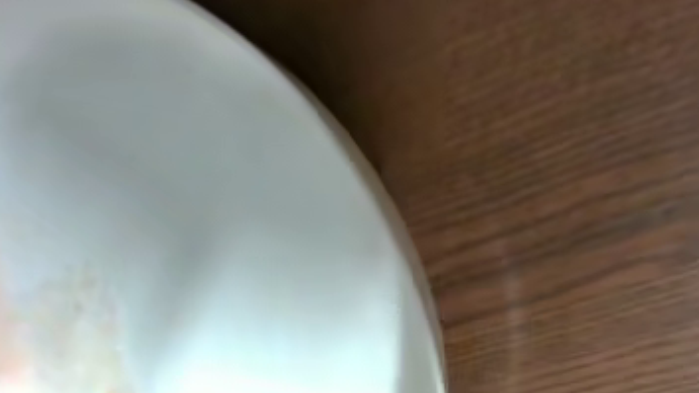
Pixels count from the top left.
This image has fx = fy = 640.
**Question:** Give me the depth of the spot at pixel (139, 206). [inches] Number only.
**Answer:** 7.5

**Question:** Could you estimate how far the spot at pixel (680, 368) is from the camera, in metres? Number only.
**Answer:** 0.148

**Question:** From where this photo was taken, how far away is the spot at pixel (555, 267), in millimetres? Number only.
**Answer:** 157

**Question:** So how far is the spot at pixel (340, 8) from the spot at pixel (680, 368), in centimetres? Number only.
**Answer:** 12.6

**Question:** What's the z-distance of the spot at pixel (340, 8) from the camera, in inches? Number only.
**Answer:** 6.7

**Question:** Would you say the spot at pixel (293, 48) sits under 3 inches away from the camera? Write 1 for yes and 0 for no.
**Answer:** 0

